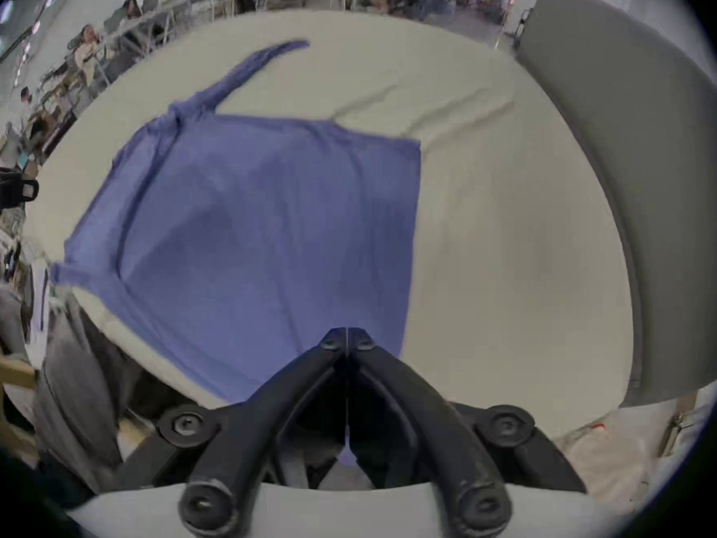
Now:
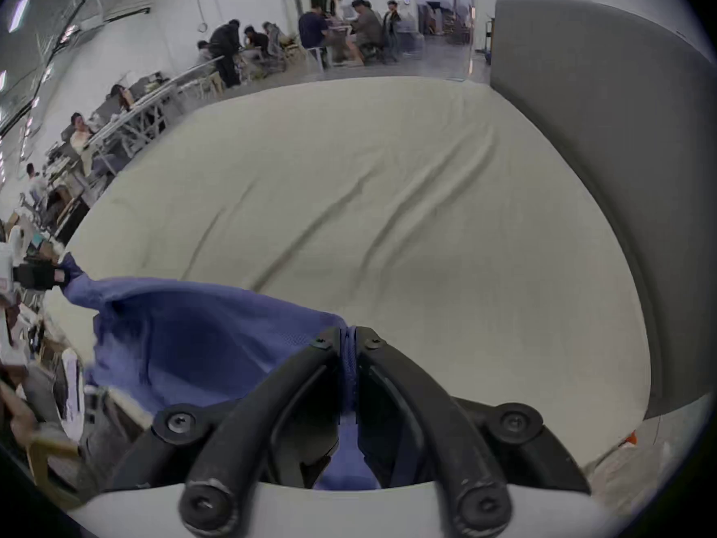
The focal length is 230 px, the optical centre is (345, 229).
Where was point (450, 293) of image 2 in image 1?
[465, 203]
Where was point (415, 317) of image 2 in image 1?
[430, 217]
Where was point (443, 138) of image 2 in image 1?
[466, 82]
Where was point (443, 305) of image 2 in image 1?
[458, 212]
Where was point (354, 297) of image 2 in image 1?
[368, 185]
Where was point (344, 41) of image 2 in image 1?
out of view
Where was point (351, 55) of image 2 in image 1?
[377, 3]
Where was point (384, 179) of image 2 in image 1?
[407, 95]
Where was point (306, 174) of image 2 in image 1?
[326, 77]
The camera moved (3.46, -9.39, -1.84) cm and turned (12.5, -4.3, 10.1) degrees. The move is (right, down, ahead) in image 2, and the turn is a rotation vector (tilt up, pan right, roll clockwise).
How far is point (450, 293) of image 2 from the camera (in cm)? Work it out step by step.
Same point in image 1: (465, 203)
Lens distortion: too large to triangulate
Depth by eye ~ 29.7 cm
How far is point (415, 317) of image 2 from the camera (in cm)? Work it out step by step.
Same point in image 1: (430, 217)
Lens distortion: too large to triangulate
Depth by eye ~ 28.3 cm
